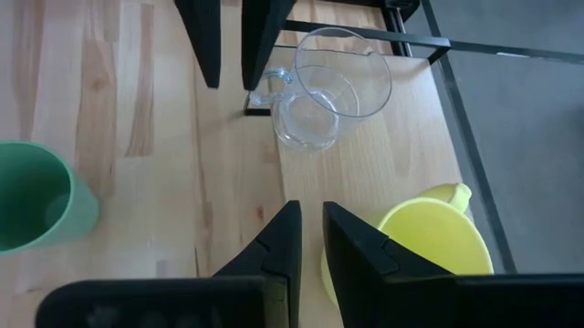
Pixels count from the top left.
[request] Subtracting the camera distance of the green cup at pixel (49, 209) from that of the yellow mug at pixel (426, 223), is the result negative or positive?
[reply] negative
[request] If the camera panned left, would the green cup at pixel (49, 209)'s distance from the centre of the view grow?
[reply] no
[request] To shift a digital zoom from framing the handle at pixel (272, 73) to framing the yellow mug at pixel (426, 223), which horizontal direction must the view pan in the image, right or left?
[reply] right
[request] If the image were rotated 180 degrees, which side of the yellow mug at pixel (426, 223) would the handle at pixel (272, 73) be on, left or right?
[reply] right
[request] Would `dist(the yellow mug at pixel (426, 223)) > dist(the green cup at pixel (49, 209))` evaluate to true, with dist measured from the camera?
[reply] no
